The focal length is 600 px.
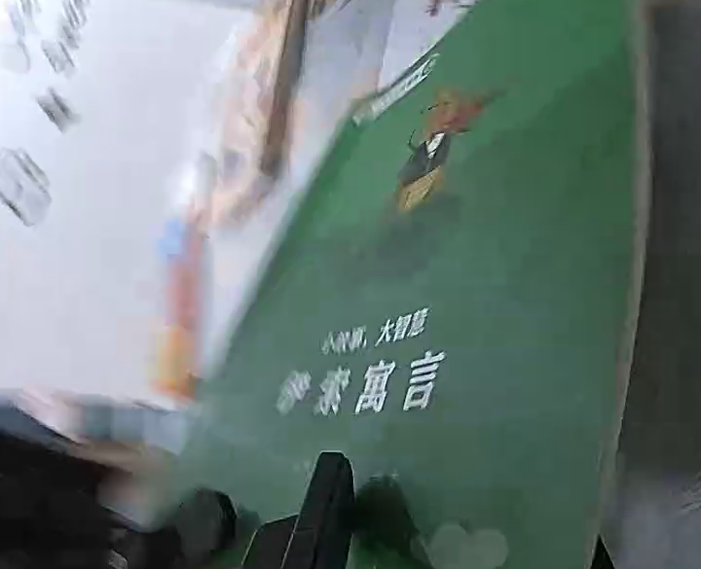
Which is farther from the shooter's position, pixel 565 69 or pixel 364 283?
pixel 364 283

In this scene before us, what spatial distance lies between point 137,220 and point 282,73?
128.6 cm

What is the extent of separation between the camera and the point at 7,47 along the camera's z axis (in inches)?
57.51

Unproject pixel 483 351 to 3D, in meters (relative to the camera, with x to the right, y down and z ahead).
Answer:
(0.024, 0.012, 0.107)

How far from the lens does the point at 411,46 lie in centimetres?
24.0

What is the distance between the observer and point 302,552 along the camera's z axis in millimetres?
87

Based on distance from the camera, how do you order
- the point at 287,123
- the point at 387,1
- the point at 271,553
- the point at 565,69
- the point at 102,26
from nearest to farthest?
the point at 271,553 < the point at 565,69 < the point at 387,1 < the point at 287,123 < the point at 102,26

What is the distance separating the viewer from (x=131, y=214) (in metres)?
1.565

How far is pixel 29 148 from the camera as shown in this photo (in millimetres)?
1476

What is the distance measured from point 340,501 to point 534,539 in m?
0.038

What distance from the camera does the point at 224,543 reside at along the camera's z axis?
162 mm

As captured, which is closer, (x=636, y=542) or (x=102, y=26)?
(x=636, y=542)

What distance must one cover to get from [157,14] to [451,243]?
1.819 meters

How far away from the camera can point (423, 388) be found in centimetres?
11.9

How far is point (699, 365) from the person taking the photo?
107mm

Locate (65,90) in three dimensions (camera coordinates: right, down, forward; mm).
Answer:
(-820, -553, 1529)

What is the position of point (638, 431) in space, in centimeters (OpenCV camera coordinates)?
(6.2, 3.2, 11.8)

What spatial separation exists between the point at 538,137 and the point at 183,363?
59.5cm

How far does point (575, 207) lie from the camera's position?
98mm

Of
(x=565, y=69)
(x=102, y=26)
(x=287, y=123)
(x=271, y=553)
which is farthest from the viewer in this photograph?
(x=102, y=26)

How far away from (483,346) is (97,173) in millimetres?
1637

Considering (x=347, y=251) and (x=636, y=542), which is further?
(x=347, y=251)

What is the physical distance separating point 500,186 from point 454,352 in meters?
0.036
